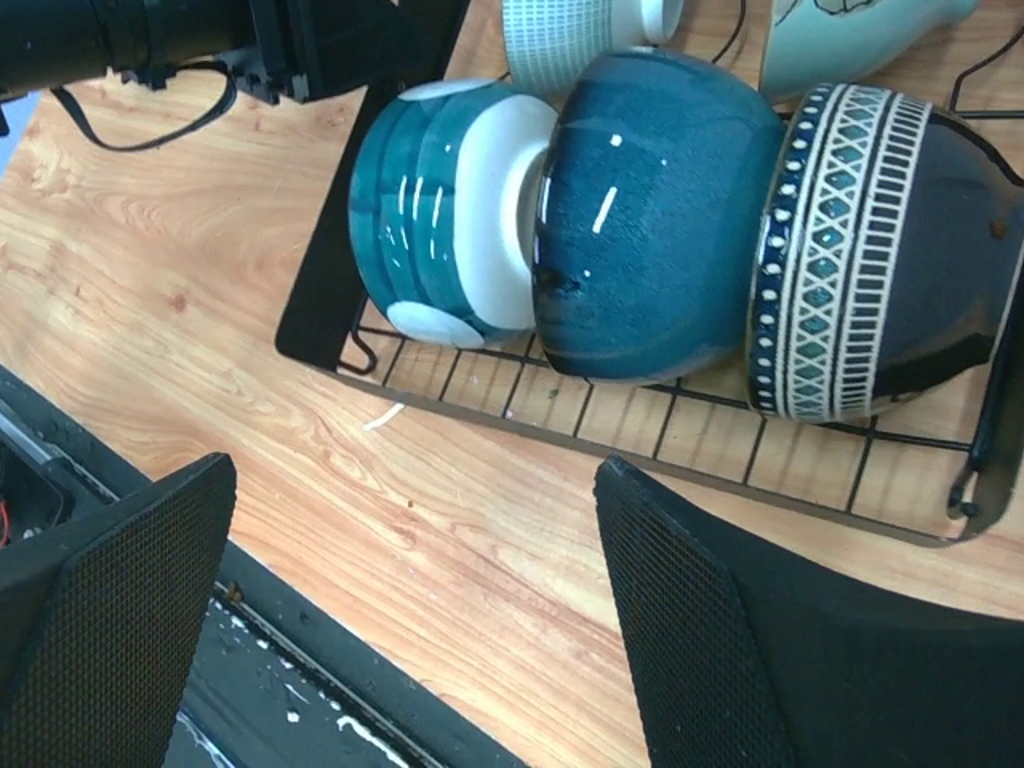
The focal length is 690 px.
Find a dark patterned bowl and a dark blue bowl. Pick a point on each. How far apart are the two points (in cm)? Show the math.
Dark patterned bowl: at (888, 240), depth ≈ 18.1 cm
Dark blue bowl: at (664, 207), depth ≈ 20.5 cm
Offset in the image plane ≈ 5.4 cm
Depth offset = 20.5 − 18.1 = 2.4 cm
Distance = √(offset in the image plane² + depth offset²) = √(5.4² + 2.4²) = 5.9 cm
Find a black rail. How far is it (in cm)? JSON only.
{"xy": [296, 671], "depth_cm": 37.0}
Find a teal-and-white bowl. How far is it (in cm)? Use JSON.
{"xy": [432, 207], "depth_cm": 25.4}
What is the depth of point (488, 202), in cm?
25.2
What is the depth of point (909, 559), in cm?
25.1
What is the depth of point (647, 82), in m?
0.215
